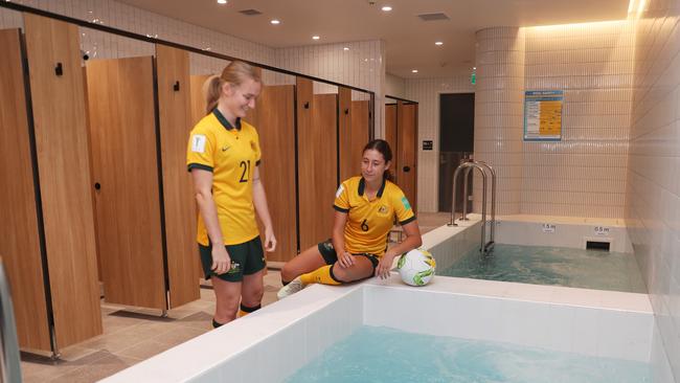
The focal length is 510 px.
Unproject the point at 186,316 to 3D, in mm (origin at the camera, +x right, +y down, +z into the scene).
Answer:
(-1057, 862, 3494)

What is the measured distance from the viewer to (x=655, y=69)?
2.71m

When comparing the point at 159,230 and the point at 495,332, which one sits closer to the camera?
the point at 495,332

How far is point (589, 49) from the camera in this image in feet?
19.3

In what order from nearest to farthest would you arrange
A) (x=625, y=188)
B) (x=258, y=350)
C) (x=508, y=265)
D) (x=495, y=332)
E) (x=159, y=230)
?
1. (x=258, y=350)
2. (x=495, y=332)
3. (x=159, y=230)
4. (x=508, y=265)
5. (x=625, y=188)

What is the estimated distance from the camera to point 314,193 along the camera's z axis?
5.30 m

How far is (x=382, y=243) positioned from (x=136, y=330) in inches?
66.3

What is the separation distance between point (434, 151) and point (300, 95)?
5.56 metres

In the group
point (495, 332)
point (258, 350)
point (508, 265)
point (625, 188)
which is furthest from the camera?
point (625, 188)

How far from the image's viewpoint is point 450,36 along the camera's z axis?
636cm

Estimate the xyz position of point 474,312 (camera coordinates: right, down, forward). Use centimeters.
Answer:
(67, 60, 251)

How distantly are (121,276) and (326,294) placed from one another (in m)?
1.79

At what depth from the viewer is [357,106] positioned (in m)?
6.60

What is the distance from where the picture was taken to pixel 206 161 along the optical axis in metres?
1.92

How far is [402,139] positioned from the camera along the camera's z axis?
27.4ft

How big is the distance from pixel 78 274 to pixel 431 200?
7994 mm

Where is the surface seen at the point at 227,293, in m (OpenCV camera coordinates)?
(-0.46, 0.42, 2.09)

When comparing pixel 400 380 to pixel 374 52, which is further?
pixel 374 52

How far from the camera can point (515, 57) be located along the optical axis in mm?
5930

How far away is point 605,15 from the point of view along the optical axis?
5.42 metres

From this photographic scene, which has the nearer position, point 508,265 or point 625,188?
point 508,265

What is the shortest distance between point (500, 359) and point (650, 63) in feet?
6.93

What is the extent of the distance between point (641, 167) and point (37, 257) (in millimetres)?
3676
